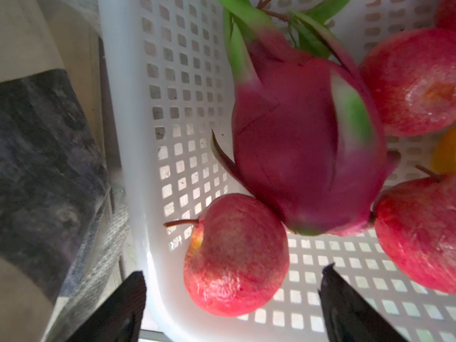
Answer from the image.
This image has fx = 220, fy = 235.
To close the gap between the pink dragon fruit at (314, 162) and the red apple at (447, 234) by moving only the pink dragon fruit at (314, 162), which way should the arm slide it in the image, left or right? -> right
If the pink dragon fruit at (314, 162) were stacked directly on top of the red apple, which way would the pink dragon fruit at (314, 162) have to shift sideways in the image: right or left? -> right
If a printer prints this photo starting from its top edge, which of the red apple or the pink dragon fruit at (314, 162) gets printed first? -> the pink dragon fruit
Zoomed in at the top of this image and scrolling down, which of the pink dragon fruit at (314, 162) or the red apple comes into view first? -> the pink dragon fruit
